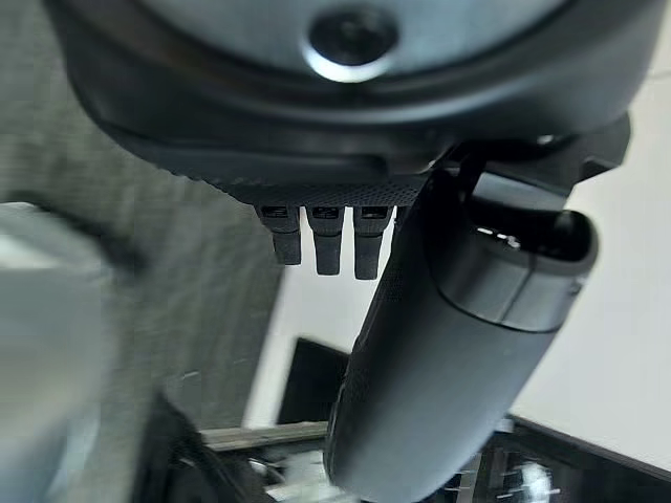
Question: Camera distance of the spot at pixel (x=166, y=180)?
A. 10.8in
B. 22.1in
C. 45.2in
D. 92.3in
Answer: B.

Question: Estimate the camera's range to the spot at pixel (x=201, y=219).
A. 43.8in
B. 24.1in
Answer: B.

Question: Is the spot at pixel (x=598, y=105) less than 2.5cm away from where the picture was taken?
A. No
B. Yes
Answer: A.

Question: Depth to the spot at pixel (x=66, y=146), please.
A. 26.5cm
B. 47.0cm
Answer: B.

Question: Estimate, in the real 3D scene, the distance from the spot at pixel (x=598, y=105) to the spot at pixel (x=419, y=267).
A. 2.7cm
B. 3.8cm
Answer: B.

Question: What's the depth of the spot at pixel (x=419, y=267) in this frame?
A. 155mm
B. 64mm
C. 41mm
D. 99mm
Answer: B.

